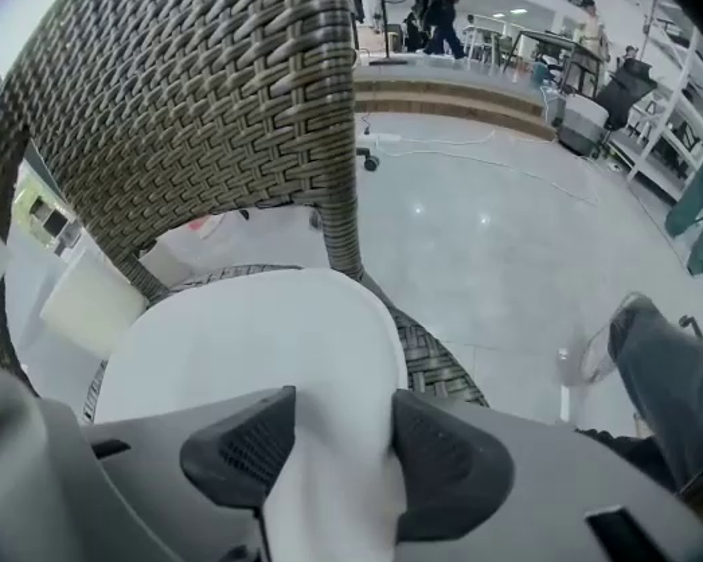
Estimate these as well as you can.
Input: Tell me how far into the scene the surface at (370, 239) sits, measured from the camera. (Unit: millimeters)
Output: 645 mm
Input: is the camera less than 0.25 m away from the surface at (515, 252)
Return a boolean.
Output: false
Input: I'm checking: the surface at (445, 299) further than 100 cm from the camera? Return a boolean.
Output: false
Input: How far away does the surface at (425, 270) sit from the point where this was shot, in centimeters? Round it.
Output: 57 cm
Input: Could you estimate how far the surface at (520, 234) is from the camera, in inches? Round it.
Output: 24 in
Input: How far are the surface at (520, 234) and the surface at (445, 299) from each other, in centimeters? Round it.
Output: 42 cm
